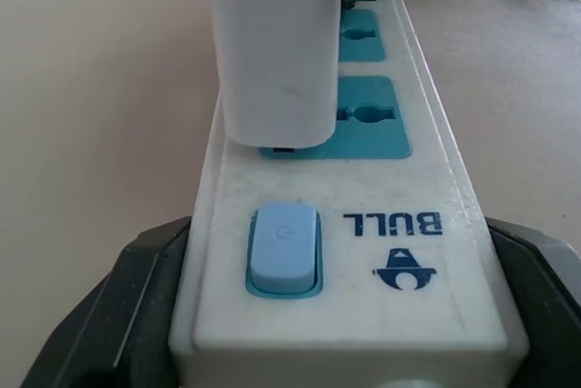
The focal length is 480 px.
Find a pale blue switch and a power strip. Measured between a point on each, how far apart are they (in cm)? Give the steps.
Pale blue switch: pixel (282, 258), depth ≈ 8.1 cm
Power strip: pixel (412, 323), depth ≈ 7.6 cm
Difference across the image ≈ 2.3 cm
Depth difference = 8.1 − 7.6 = 0.5 cm
Distance = √(difference across the image² + depth difference²) = √(2.3² + 0.5²) = 2.4 cm
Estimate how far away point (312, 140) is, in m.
0.101
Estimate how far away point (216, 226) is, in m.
0.091
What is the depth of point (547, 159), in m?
0.152
